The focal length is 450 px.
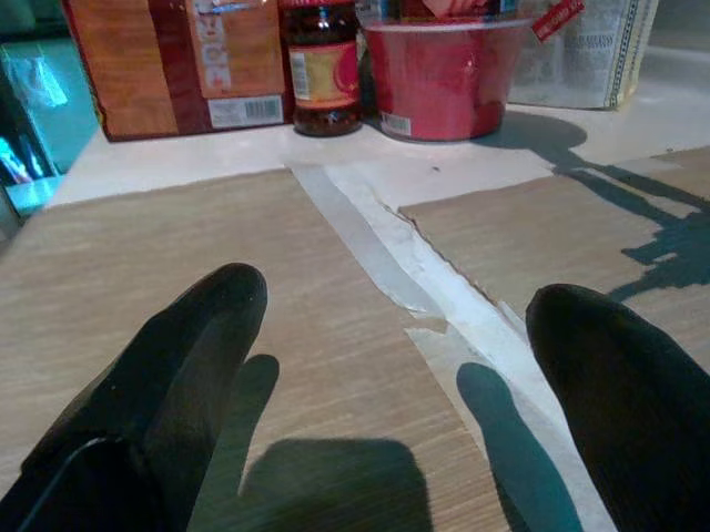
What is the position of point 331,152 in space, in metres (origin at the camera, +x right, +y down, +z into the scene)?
(-0.021, -0.086, 0.344)

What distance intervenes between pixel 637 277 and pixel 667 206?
7.8 centimetres

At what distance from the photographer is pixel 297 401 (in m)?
0.139

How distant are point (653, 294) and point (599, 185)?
10.7 centimetres

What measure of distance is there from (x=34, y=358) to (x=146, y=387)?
0.134m

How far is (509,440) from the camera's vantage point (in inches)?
4.91

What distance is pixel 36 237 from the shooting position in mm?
241

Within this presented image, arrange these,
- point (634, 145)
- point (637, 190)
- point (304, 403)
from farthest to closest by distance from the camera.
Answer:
1. point (634, 145)
2. point (637, 190)
3. point (304, 403)

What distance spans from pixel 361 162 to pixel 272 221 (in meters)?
0.103

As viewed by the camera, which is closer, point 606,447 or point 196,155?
point 606,447

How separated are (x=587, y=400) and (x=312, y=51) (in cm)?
32.8

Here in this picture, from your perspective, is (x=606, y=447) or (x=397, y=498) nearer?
(x=606, y=447)

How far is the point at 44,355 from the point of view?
0.162 m

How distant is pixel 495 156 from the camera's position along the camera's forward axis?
0.315 m

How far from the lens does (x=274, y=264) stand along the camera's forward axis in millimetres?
208

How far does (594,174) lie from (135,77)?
1.144 feet

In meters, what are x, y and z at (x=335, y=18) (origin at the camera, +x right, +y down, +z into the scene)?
(-0.017, -0.183, 0.332)

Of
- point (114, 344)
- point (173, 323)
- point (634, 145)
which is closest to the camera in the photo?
point (173, 323)

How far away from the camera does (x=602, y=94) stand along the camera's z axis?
1.256 feet

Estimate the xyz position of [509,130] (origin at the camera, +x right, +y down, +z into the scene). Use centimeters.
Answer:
(12.2, -10.9, 36.3)

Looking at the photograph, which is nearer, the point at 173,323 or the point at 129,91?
the point at 173,323

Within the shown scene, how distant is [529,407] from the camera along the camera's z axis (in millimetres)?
133

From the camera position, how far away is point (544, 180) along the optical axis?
0.899 ft
